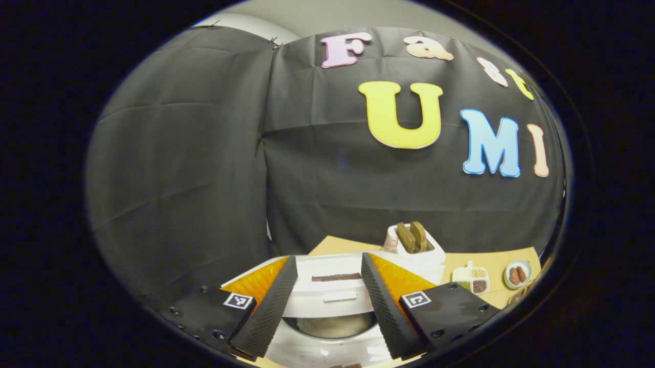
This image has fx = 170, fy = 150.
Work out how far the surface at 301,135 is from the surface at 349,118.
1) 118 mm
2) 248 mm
2
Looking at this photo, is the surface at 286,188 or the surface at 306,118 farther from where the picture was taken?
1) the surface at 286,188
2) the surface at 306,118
1
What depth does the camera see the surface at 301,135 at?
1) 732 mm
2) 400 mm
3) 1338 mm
1
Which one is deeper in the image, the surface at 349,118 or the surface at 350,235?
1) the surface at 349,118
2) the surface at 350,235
2
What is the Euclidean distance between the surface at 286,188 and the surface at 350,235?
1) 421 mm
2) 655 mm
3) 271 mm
1
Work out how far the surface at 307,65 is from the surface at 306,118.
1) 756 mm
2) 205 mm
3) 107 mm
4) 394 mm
4
